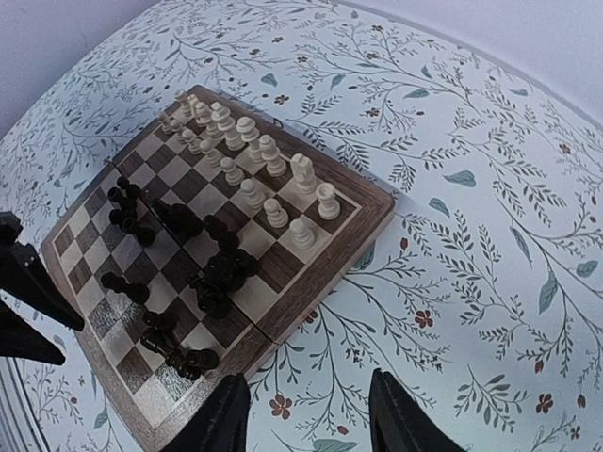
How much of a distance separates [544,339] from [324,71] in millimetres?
367

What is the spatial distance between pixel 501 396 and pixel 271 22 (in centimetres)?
56.4

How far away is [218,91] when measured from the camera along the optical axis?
0.385 m

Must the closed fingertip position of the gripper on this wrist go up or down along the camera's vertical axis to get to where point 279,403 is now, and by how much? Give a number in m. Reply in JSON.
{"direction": "down", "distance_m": 0.083}

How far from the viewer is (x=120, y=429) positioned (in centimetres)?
21.9

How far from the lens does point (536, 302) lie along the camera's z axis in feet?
0.683

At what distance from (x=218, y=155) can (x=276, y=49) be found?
0.221 m

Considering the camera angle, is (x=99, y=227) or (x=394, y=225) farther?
(x=99, y=227)

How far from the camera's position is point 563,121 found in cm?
27.6

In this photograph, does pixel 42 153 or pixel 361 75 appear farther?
pixel 42 153

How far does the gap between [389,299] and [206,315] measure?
140mm

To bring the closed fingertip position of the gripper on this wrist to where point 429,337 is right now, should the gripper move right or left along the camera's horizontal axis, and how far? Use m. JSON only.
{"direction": "right", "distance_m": 0.093}

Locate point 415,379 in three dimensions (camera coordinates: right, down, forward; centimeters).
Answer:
(8.2, 11.3, 20.6)

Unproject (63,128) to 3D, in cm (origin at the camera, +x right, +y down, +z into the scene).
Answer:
(-43.1, -17.1, 45.0)

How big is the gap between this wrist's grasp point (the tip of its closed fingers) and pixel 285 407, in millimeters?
147

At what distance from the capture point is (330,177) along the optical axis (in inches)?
10.41

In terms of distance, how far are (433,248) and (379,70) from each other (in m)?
0.231

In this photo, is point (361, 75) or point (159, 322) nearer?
point (159, 322)

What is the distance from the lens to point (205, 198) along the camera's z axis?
0.913 ft

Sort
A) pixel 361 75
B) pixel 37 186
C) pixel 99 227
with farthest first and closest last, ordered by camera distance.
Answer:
pixel 37 186 > pixel 361 75 > pixel 99 227

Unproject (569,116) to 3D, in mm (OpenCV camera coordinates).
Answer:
(319, -128, 278)

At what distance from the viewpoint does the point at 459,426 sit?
0.599ft

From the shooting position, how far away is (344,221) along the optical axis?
0.244m

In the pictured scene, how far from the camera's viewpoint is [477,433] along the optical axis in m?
0.177

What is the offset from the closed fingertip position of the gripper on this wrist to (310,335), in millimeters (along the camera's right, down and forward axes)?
(4, 33, 142)

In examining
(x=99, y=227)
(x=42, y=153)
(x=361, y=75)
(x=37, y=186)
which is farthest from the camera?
(x=42, y=153)

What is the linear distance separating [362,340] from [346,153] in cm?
17.2
